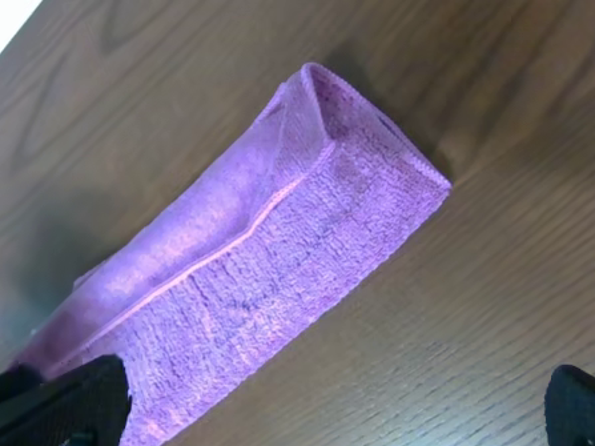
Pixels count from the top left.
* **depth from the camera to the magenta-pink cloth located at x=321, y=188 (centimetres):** 23.4
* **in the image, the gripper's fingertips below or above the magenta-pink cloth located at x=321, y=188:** below
